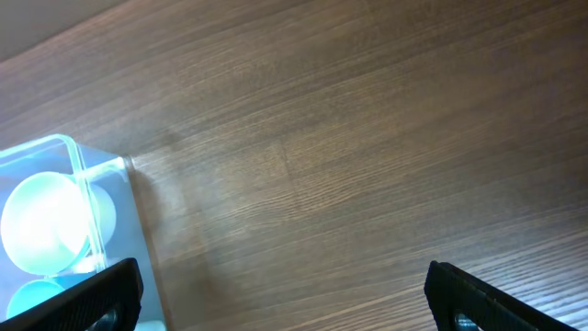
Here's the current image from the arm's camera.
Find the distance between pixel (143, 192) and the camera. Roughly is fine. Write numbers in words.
Four hundred nine millimetres
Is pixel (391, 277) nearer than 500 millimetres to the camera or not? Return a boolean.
True
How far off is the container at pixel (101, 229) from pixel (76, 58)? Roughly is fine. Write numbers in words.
Two hundred eighty-six millimetres
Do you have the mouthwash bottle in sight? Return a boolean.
False
